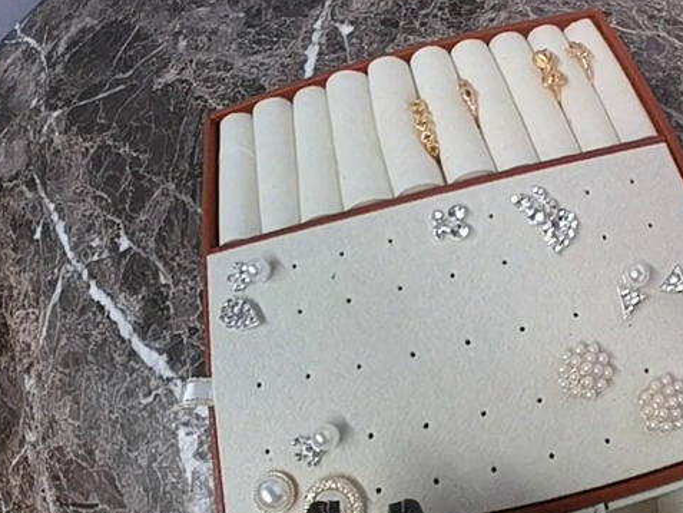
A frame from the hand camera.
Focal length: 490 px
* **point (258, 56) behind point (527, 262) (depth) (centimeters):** 10
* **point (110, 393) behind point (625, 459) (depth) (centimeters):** 8
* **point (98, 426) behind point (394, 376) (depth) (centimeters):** 5
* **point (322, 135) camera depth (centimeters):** 16
